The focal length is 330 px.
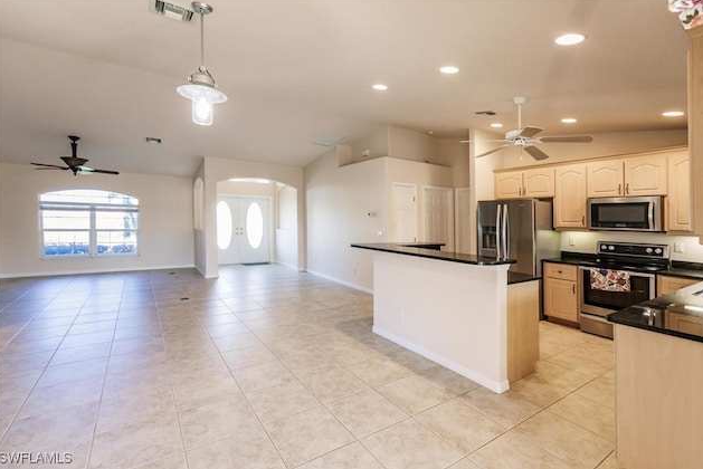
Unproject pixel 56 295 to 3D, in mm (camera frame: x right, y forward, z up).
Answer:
(-5593, 6309, -1154)

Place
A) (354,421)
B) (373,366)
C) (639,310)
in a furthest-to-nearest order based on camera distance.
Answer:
(373,366) → (354,421) → (639,310)

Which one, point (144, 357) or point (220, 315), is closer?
point (144, 357)

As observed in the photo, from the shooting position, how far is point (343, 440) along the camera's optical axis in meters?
2.14

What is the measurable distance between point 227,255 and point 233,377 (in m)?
8.22

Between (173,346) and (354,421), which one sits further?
(173,346)

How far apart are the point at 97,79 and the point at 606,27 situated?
5744mm

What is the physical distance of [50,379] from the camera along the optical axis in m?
2.99

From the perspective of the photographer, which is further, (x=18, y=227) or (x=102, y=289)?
(x=18, y=227)

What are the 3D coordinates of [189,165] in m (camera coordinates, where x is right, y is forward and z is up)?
(-4.23, 8.67, 1.80)

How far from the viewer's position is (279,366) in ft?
10.6

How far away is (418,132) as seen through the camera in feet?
21.4

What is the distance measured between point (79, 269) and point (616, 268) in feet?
37.5

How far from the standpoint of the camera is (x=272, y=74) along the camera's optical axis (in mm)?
3890

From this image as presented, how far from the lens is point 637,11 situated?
2109 millimetres

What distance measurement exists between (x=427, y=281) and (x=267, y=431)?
1.98m

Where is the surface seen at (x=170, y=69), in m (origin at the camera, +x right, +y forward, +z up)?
(-2.26, 4.13, 2.05)

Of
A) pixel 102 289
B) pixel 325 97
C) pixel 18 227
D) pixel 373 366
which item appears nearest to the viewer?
pixel 373 366

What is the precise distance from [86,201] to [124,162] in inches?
71.1

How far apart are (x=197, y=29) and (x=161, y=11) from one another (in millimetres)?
365

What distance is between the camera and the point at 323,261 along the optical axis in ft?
26.7

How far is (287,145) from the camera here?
7477 millimetres

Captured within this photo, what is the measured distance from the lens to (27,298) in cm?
602
